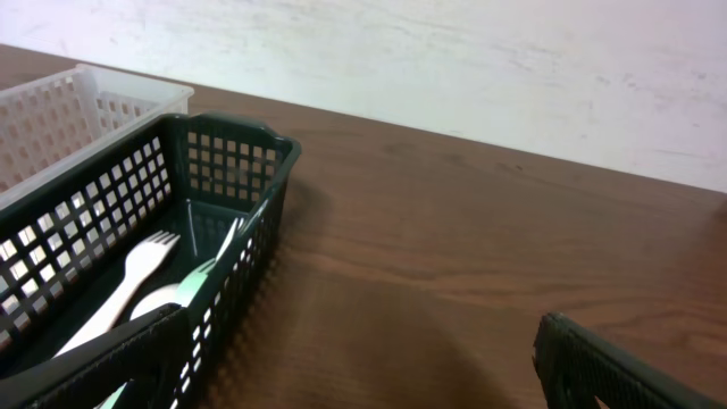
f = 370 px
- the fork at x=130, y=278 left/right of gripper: left
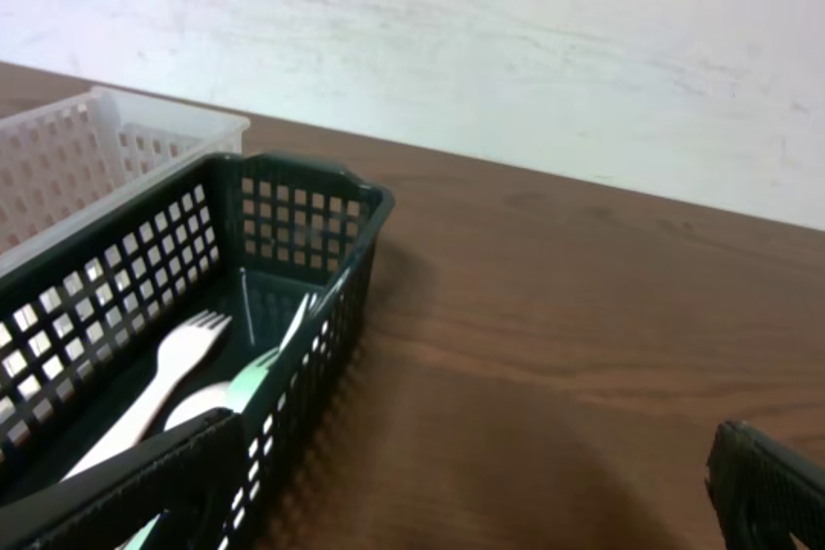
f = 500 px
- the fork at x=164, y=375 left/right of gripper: left
